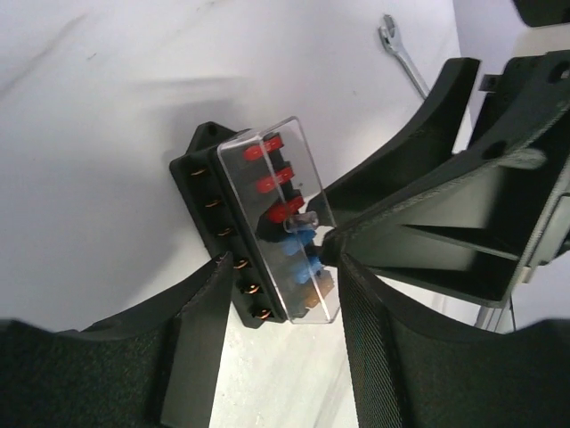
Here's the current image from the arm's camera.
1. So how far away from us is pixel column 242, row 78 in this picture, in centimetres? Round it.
19 centimetres
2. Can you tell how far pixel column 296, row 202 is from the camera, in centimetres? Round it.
16 centimetres
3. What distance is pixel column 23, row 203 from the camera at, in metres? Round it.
0.12 metres
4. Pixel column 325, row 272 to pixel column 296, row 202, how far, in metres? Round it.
0.04 metres
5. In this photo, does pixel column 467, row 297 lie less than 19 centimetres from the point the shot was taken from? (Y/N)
Y
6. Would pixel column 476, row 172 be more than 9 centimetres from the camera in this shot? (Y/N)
Y
